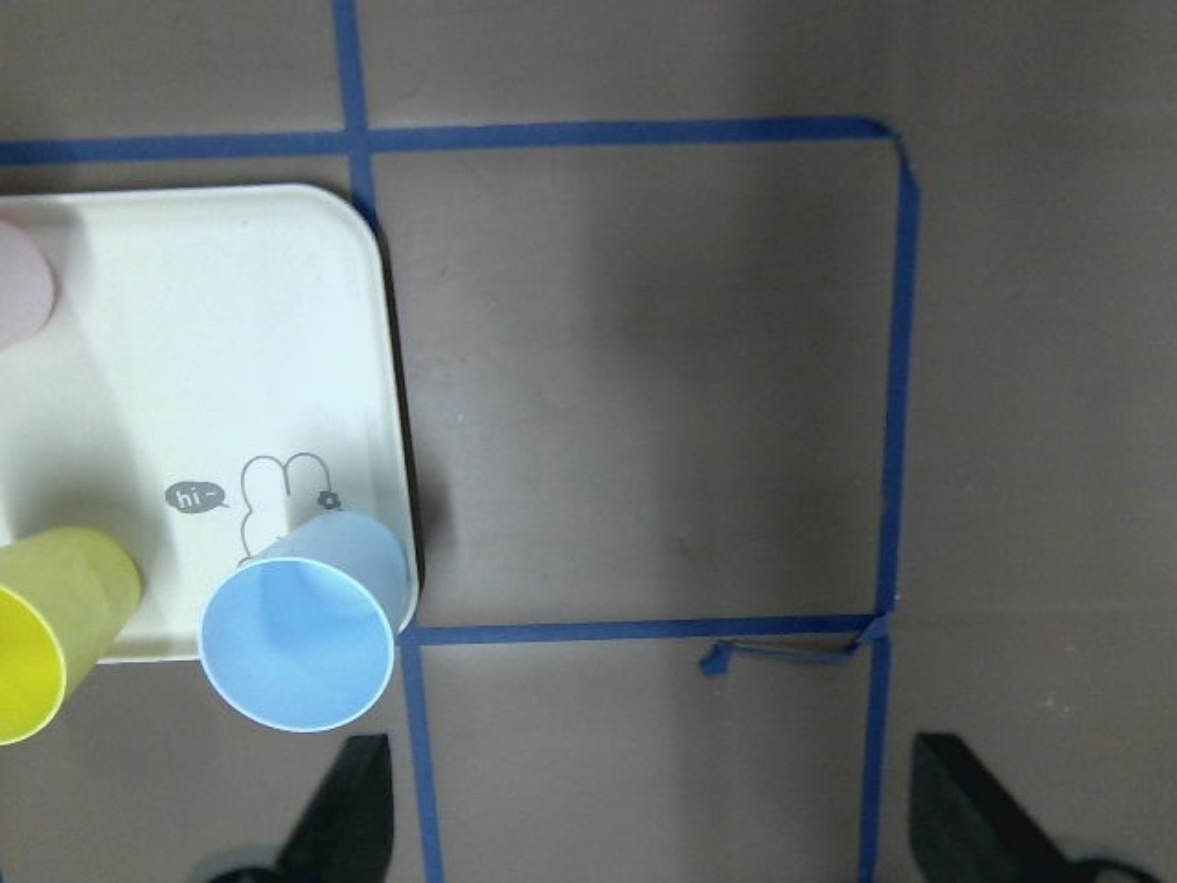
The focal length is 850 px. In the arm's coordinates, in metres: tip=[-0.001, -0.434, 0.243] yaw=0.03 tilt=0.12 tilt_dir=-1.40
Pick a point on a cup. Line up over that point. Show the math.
Cup: at (297, 630)
Going straight down, the gripper lands at: (613, 447)
Error right in the image ≈ -0.147 m
Error up in the image ≈ -0.075 m
Image right, in the arm's axes = (cos(yaw), sin(yaw)) = (cos(0.03), sin(0.03)) = (1.000, 0.030)
Image up, in the arm's axes = (-sin(yaw), cos(yaw)) = (-0.030, 1.000)
Move = error right × image right + error up × image up = -0.147 × (1.000, 0.030) + (-0.075) × (-0.030, 1.000) = (-0.145, -0.079) m
Goal = tip + move = (-0.001, -0.434) + (-0.145, -0.079) = (-0.146, -0.513) m
Distance to move = √((-0.145)² + (-0.079)²) = 0.165 m
Already lined up (within 0.02 m)? 0.165 ≥ 0.02, so no
